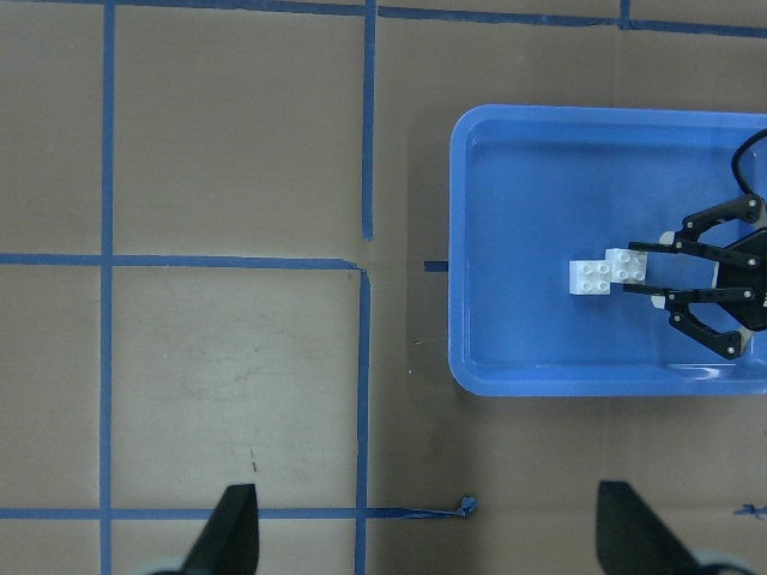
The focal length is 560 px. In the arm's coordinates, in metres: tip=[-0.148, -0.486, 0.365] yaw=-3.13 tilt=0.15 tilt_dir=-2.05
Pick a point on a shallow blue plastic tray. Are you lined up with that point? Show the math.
Shallow blue plastic tray: at (555, 186)
Going straight down, the gripper lands at: (376, 356)
Offset right in the image ~ 0.176 m
Offset up in the image ~ 0.160 m
Image right, in the arm's axes = (cos(yaw), sin(yaw)) = (cos(-3.13), sin(-3.13)) = (-1.000, -0.012)
Image up, in the arm's axes = (-sin(yaw), cos(yaw)) = (0.012, -1.000)
Move = offset right * image right + offset up * image up = 0.176 * (-1.000, -0.012) + 0.160 * (0.012, -1.000) = (-0.174, -0.162) m
Goal = tip + move = (-0.148, -0.486) + (-0.174, -0.162) = (-0.322, -0.648) m
Length of the move = sqrt((-0.174)**2 + (-0.162)**2) = 0.238 m
Lined up (within 0.02 m)? 0.238 >= 0.02, so no
